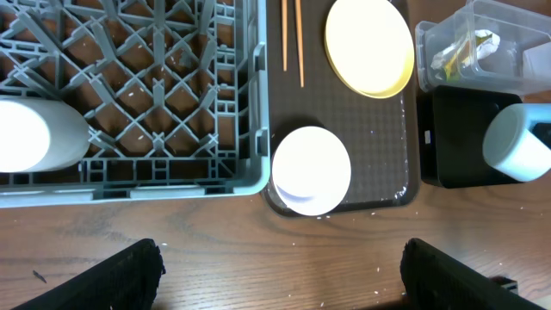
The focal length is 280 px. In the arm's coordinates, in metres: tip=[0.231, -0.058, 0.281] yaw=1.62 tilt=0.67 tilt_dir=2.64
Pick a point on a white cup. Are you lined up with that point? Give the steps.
White cup: pixel (45, 145)
Going straight down, the gripper lands at: (189, 202)
Offset right in the image: about -0.125 m
Offset up in the image: about 0.054 m
Image right, in the arm's axes = (cos(yaw), sin(yaw)) = (cos(1.62), sin(1.62)) = (-0.049, 0.999)
Image up, in the arm's axes = (-sin(yaw), cos(yaw)) = (-0.999, -0.049)
Move = offset right * image right + offset up * image up = -0.125 * (-0.049, 0.999) + 0.054 * (-0.999, -0.049) = (-0.048, -0.128) m
New position = tip + move = (0.231, -0.058) + (-0.048, -0.128) = (0.183, -0.186) m
Distance to move = sqrt((-0.048)^2 + (-0.128)^2) = 0.137 m
Lined up (within 0.02 m)? 0.137 >= 0.02, so no
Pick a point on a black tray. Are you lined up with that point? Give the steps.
Black tray: pixel (372, 123)
Going straight down, the gripper lands at: (189, 202)
Offset right in the image: about 0.295 m
Offset up in the image: about 0.130 m
Image right, in the arm's axes = (cos(yaw), sin(yaw)) = (cos(1.62), sin(1.62)) = (-0.049, 0.999)
Image up, in the arm's axes = (-sin(yaw), cos(yaw)) = (-0.999, -0.049)
Move = offset right * image right + offset up * image up = 0.295 * (-0.049, 0.999) + 0.130 * (-0.999, -0.049) = (-0.144, 0.288) m
New position = tip + move = (0.231, -0.058) + (-0.144, 0.288) = (0.087, 0.230) m
Distance to move = sqrt((-0.144)^2 + 0.288^2) = 0.322 m
Lined up (within 0.02 m)? 0.322 >= 0.02, so no
